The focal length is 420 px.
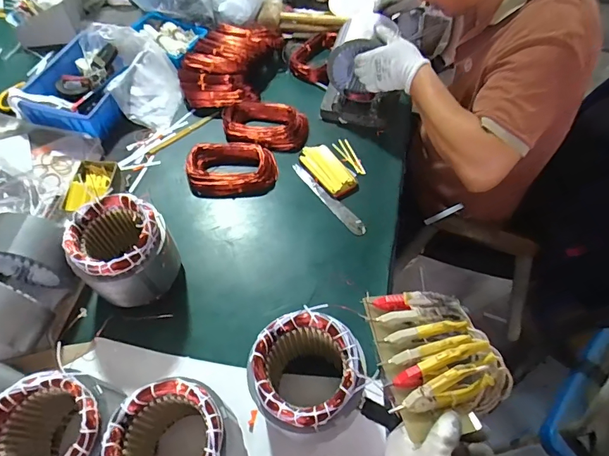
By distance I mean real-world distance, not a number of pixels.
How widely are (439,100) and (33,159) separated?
0.90 metres

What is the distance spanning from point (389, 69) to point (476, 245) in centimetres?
51.8

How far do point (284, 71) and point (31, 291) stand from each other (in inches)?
32.20

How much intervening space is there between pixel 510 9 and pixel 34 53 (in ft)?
4.15

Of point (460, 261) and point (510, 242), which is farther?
point (460, 261)

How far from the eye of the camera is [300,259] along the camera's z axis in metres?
0.81

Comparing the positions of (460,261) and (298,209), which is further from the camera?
(460,261)

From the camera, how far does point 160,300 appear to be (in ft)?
2.50

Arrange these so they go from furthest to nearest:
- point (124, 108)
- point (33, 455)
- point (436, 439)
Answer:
point (124, 108)
point (33, 455)
point (436, 439)

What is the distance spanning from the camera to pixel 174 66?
1.08 meters

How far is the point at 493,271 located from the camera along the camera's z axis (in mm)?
1213

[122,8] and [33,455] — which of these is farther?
[122,8]

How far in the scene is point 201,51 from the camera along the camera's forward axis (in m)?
1.08

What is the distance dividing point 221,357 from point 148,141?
57.1cm

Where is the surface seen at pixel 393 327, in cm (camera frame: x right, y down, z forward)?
(10.4, 11.8, 49.5)

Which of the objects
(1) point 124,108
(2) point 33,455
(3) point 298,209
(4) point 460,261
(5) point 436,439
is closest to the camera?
(5) point 436,439

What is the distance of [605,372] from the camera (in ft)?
2.60

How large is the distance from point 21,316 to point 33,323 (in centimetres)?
2.5

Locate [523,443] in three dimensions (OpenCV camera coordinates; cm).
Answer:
(46.0, 45.3, 88.7)

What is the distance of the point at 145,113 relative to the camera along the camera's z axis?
3.344 feet

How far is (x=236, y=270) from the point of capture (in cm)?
81.2

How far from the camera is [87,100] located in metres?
0.98

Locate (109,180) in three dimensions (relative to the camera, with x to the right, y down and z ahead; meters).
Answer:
(-0.412, -0.101, 0.875)
